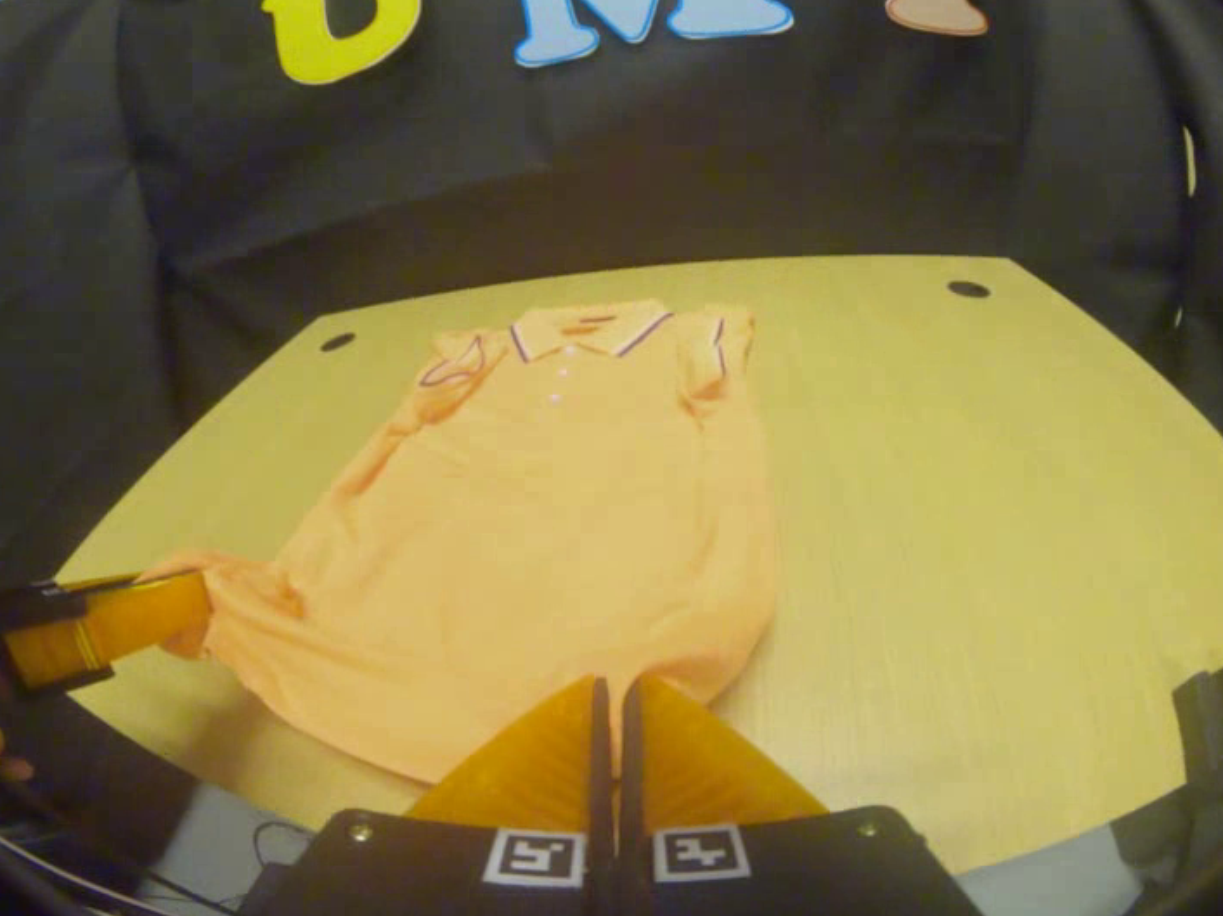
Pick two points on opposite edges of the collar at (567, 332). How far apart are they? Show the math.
Physical size ≈ 15.3 cm
Opposite edges: (512, 337), (655, 326)
Apparent size = √((655 - 512)² + (337 - 326)²) = 143 px
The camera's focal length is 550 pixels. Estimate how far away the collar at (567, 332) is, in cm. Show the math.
Distance from the camera = focal length × physical size / apparent size = 550 × 15.3 / 143 = 58.8 cm
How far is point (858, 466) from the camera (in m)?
0.344
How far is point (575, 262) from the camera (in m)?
0.729
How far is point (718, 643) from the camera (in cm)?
23.3
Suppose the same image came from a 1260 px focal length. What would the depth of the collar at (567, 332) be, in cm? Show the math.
Distance from the camera = focal length × physical size / apparent size = 1260 × 15.3 / 143 = 134.8 cm
